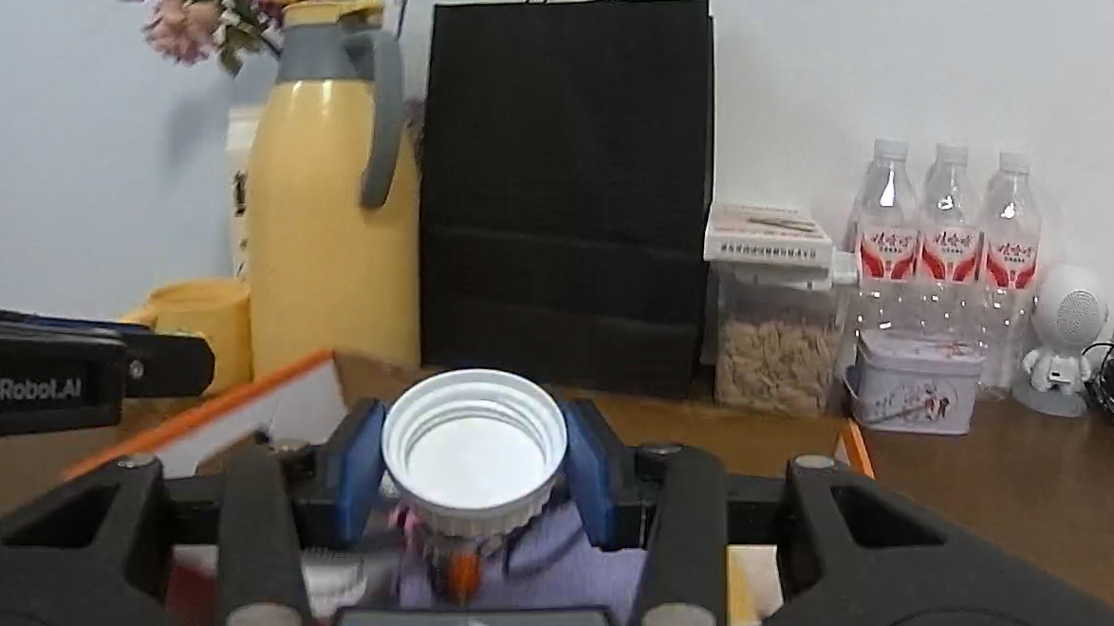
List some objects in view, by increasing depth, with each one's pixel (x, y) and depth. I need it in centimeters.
small white box: [900, 383], 47.3 cm
clear plastic bottle: [1011, 218], 49.7 cm
clear plastic food container: [779, 330], 51.5 cm
clear plastic bottle: [947, 268], 51.8 cm
clear plastic bottle: [882, 232], 54.3 cm
yellow mug: [216, 310], 54.5 cm

